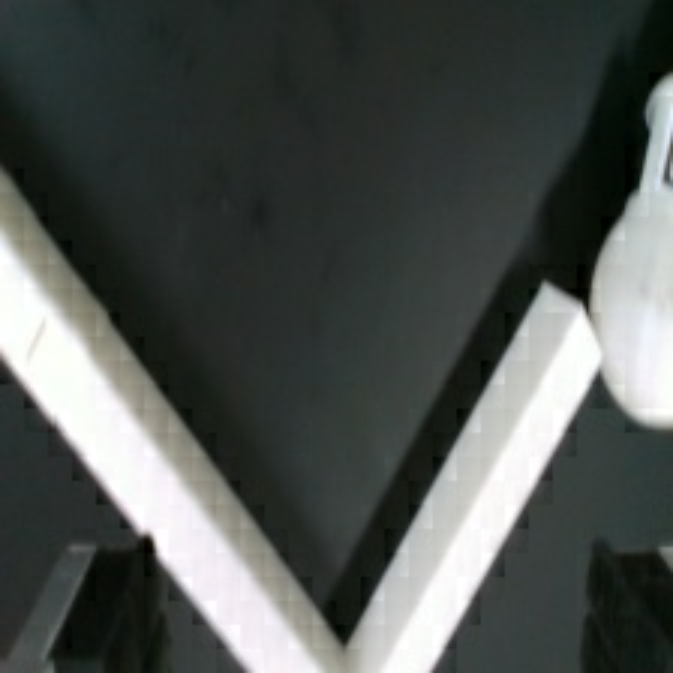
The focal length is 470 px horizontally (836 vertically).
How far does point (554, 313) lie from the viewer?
0.735 feet

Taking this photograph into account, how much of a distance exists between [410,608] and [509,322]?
9.9 cm

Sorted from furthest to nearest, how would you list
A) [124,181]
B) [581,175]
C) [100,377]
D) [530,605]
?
[530,605]
[581,175]
[124,181]
[100,377]

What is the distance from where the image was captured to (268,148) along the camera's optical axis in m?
0.216

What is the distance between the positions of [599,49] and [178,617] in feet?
0.874

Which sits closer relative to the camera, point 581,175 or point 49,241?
point 49,241

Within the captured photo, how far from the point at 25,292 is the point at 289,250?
0.105 metres

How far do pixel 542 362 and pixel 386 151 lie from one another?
92mm

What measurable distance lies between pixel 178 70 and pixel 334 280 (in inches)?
3.41

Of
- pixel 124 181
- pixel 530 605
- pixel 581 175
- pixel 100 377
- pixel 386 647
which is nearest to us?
pixel 100 377

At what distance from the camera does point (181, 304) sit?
0.217 meters

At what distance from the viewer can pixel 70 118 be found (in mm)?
198

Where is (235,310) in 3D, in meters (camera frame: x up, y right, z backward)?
(0.005, -0.049, -0.222)

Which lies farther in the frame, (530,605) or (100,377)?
(530,605)

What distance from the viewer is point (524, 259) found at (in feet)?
0.817

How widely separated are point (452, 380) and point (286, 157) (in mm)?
107

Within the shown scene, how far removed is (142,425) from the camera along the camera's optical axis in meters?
0.191

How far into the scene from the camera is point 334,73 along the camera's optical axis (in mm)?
218

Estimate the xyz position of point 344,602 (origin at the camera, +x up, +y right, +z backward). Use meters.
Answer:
(-0.081, 0.001, -0.253)

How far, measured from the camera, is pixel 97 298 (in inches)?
8.20

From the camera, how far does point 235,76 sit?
0.209 m

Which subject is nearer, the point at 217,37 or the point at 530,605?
the point at 217,37

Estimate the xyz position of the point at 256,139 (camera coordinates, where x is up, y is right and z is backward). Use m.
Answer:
(0.049, -0.038, -0.214)
